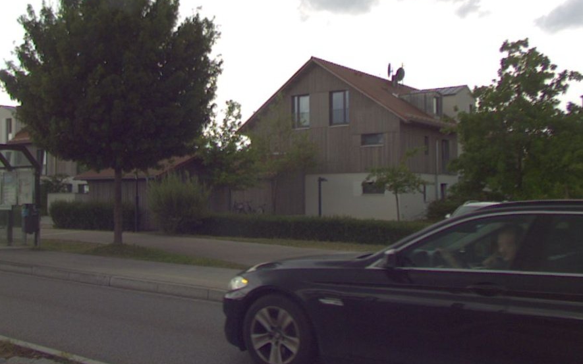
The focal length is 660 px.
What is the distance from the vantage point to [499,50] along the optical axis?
18.2m

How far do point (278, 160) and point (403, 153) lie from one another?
25.0ft

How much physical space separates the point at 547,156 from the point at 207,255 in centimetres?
931

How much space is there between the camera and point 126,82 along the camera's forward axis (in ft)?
42.9

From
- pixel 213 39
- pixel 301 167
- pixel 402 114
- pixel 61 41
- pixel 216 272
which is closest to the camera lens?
pixel 216 272

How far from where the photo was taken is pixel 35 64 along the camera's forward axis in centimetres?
1415

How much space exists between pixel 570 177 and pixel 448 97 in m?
32.5

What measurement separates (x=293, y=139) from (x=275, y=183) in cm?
396

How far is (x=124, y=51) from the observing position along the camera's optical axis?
43.5ft

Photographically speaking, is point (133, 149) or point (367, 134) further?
point (367, 134)

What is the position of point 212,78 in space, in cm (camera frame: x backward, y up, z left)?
(-1462, 225, 178)

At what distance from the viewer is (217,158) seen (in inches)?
1052

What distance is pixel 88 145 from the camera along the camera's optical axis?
549 inches

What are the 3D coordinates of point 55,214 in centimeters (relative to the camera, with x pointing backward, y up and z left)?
(-2604, -132, 974)

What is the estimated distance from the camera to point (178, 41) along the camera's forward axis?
45.2ft

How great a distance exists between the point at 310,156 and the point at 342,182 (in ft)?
14.8

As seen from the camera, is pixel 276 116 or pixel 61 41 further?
pixel 276 116

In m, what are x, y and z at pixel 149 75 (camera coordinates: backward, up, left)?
(-13.98, 2.26, 3.08)

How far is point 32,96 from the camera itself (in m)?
13.5

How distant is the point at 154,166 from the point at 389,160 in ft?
86.2

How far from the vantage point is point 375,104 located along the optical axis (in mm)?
40663

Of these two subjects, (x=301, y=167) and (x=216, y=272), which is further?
(x=301, y=167)

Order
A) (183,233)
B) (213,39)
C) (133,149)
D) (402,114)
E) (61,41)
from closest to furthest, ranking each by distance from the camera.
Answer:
(61,41)
(133,149)
(213,39)
(183,233)
(402,114)
